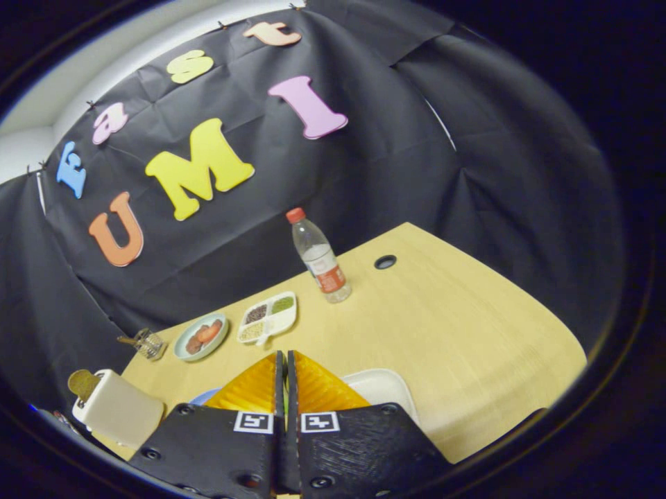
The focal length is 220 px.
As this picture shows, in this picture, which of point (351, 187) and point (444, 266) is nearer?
point (444, 266)

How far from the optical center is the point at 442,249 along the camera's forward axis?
0.450 meters

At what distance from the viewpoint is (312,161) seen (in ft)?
2.322

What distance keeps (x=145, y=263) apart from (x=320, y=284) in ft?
2.552

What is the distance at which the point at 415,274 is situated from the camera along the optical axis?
42.4 centimetres

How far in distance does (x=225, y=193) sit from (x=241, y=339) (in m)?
0.559

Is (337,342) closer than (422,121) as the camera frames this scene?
Yes

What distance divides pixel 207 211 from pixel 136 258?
0.425m

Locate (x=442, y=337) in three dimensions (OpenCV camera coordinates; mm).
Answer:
(160, 138, 263)

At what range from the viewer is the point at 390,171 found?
76.2cm

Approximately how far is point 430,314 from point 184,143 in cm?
93.1

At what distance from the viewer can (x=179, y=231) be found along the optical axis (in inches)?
27.15

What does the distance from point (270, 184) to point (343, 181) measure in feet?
0.838

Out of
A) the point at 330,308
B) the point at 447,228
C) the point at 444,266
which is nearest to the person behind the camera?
the point at 444,266

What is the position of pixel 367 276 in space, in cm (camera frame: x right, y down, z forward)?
(7.9, 7.0, 49.9)

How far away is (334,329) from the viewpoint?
1.261 feet

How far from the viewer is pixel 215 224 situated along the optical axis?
2.340 ft

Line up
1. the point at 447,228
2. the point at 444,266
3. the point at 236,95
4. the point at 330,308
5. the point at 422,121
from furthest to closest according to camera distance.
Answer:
1. the point at 447,228
2. the point at 422,121
3. the point at 236,95
4. the point at 330,308
5. the point at 444,266

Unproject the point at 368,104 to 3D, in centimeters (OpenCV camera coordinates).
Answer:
(16.1, -61.4, 65.6)

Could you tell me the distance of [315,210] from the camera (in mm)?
767

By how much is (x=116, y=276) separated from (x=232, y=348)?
773 mm

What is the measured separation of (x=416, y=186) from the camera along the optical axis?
2.594ft

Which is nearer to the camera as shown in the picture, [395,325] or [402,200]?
[395,325]
